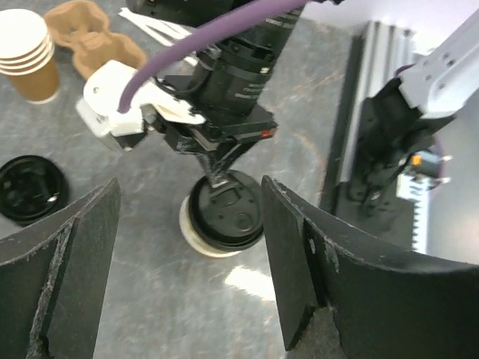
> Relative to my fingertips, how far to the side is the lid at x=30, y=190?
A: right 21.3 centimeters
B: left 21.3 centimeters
B: left 21.3 centimeters
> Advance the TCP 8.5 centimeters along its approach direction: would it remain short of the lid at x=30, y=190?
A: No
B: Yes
B: Yes
